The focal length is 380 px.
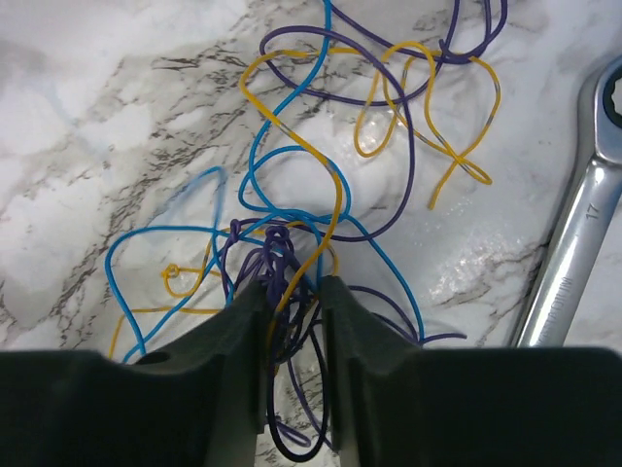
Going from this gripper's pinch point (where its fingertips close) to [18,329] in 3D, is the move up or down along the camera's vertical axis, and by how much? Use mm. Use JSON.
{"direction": "down", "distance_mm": 26}

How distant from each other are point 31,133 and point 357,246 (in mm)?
156

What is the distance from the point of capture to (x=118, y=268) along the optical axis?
175 mm

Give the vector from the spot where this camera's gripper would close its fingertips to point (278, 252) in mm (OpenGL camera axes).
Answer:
(-8, 13, -5)

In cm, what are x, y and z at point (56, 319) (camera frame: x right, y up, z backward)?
(-12.3, -4.0, -18.1)

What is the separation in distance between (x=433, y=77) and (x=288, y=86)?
0.06 metres

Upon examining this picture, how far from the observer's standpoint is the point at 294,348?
0.16 m

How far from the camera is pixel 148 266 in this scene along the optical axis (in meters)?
0.17

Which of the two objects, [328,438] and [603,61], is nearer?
[603,61]

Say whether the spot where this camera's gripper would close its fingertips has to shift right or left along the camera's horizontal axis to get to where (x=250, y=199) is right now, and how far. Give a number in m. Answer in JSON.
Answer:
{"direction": "left", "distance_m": 0.021}

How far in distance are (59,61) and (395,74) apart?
0.15 meters

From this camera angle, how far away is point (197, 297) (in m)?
0.17

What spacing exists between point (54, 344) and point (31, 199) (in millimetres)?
70

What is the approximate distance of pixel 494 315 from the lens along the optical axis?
6.26 inches

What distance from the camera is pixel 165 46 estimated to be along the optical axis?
161mm

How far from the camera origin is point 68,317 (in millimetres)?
180

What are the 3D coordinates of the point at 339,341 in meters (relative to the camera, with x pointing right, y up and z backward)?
(0.006, -0.023, -0.084)

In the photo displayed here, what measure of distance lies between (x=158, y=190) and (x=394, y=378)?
15.6 cm

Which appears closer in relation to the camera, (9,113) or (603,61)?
(603,61)

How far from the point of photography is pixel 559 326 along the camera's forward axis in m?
0.15

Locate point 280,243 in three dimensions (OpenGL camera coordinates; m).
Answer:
(-0.013, -0.003, -0.155)

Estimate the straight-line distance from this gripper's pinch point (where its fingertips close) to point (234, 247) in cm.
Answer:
3.7

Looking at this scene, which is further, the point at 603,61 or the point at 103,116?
the point at 103,116

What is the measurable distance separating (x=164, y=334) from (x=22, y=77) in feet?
0.43

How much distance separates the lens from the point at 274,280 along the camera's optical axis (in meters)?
0.14
